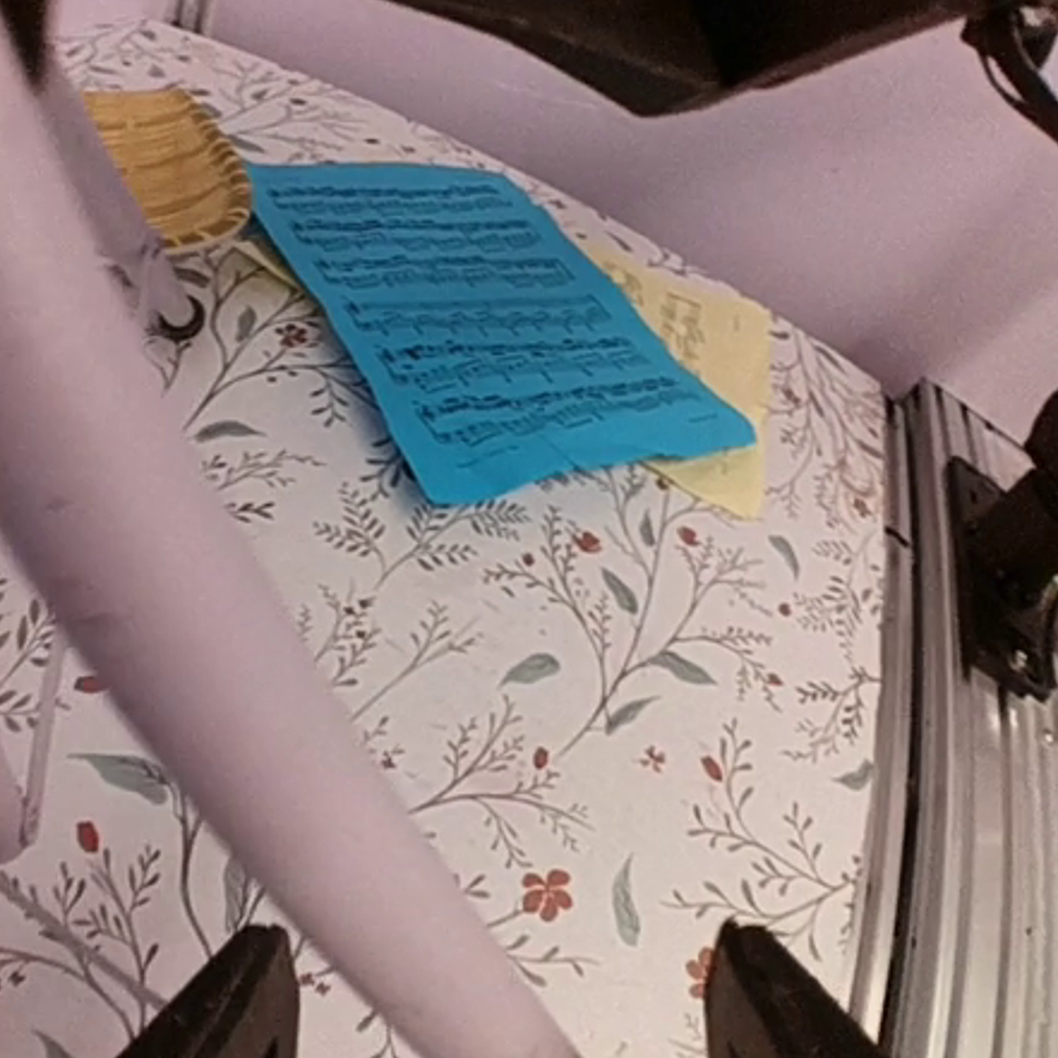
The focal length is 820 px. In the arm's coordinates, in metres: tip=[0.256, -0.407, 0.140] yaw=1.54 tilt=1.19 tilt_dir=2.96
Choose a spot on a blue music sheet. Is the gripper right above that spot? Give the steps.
Blue music sheet: pixel (514, 370)
Where the gripper would land: (323, 1051)
Offset right in the picture ≈ 0.052 m
Offset up in the picture ≈ 0.302 m
Picture right, in the arm's axes = (cos(yaw), sin(yaw)) = (cos(1.54), sin(1.54)) = (0.031, 1.000)
Picture up, in the arm's axes = (-sin(yaw), cos(yaw)) = (-1.000, 0.031)
Move = offset right · picture right + offset up · picture up = 0.052 · (0.031, 1.000) + 0.302 · (-1.000, 0.031) = (-0.300, 0.061) m
Goal = tip + move = (0.256, -0.407) + (-0.300, 0.061) = (-0.044, -0.346) m
Length of the move = √((-0.300)² + 0.061²) = 0.306 m
Lined up (within 0.02 m)? 0.306 ≥ 0.02, so no
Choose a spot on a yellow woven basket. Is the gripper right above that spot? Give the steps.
Yellow woven basket: pixel (183, 171)
Where the gripper would land: (323, 1051)
Offset right in the picture ≈ -0.144 m
Offset up in the picture ≈ 0.385 m
Picture right, in the arm's axes = (cos(yaw), sin(yaw)) = (cos(1.54), sin(1.54)) = (0.031, 1.000)
Picture up, in the arm's axes = (-sin(yaw), cos(yaw)) = (-1.000, 0.031)
Move = offset right · picture right + offset up · picture up = -0.144 · (0.031, 1.000) + 0.385 · (-1.000, 0.031) = (-0.389, -0.132) m
Goal = tip + move = (0.256, -0.407) + (-0.389, -0.132) = (-0.133, -0.539) m
Length of the move = √((-0.389)² + (-0.132)²) = 0.411 m
Lined up (within 0.02 m)? 0.411 ≥ 0.02, so no
